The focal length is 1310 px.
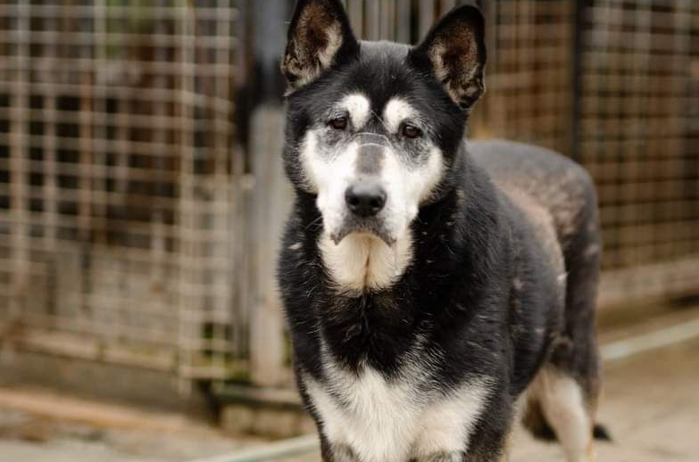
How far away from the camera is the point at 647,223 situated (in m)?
7.41

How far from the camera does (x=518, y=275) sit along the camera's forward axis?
143 inches

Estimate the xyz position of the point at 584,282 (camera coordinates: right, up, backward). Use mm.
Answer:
(763, -167, -4269)

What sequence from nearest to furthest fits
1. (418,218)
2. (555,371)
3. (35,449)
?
(418,218), (555,371), (35,449)

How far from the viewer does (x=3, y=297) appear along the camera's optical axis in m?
6.10

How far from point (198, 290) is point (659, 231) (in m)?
3.10

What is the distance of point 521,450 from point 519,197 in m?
1.60

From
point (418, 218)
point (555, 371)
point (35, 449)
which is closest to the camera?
point (418, 218)

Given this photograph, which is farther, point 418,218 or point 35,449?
point 35,449

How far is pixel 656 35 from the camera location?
7.44 metres

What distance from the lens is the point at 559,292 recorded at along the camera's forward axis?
3944 millimetres

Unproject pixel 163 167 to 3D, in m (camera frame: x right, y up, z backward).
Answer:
(-0.81, 0.28, -5.71)

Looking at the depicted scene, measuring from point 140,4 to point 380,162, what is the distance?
2850mm

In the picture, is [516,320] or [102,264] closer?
[516,320]

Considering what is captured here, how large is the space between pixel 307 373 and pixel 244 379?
199 cm

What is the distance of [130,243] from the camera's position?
5772 millimetres

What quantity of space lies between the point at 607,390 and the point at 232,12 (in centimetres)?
245

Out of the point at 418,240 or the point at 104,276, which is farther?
the point at 104,276

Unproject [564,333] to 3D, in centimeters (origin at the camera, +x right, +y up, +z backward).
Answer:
(67, -32, -411)

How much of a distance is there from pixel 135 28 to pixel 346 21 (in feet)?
8.41

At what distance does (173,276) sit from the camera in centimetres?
576

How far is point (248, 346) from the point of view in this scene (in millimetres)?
5438

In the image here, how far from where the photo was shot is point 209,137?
18.2ft
